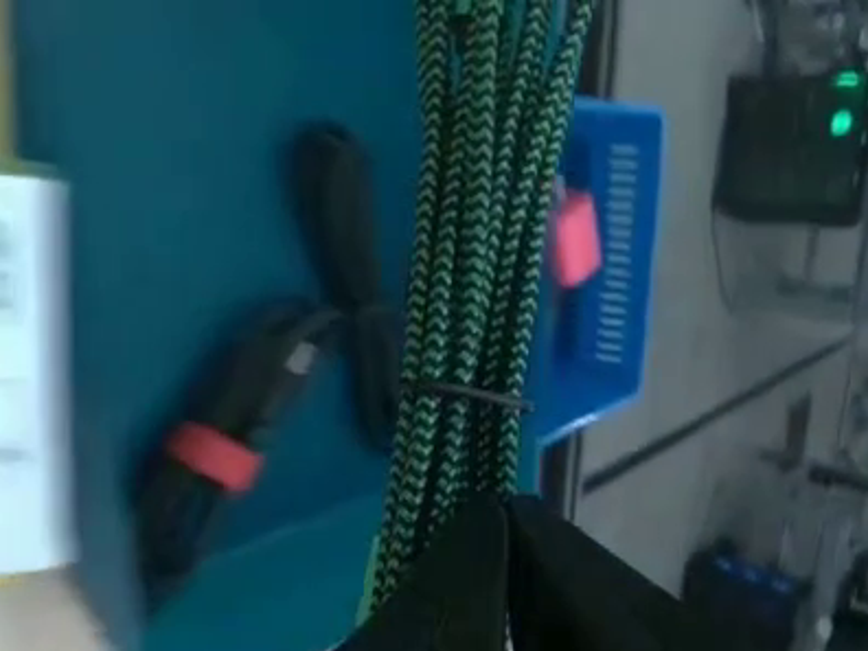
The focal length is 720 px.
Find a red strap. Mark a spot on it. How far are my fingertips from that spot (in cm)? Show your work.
Where the fingertips would meet: pixel (505, 524), depth ≈ 10.9 cm
Red strap: pixel (202, 448), depth ≈ 24.1 cm
Forward = object depth - fingertip depth = 24.1 - 10.9 = 13.2 cm
Right of the fingertips ≈ -8.9 cm
Down from the fingertips ≈ -0.3 cm
Straight-line distance = √(forward² + right² + down²) = √(13.2² + (-8.9)² + (-0.3)²) = 15.9 cm
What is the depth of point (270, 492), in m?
0.291
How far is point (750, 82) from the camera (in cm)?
225.6
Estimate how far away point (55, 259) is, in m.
0.142
